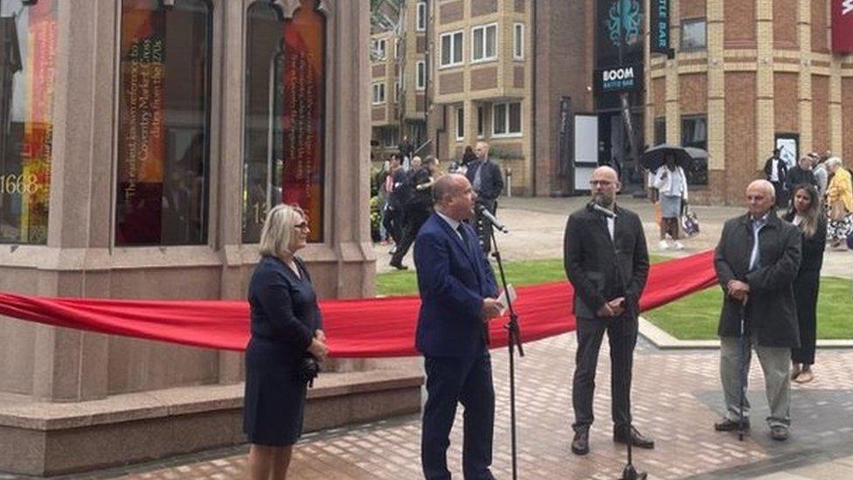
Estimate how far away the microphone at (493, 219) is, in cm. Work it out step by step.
Opposite edges: (477, 204), (506, 233)
Real size across the line of sight ≈ 25.2 cm
Size in pixels = √((506 - 477)² + (233 - 204)²) = 41 px
Focal length ≈ 980 px
Depth = focal length × real size / size in pixels = 980 × 25.2 / 41 = 602.3 cm
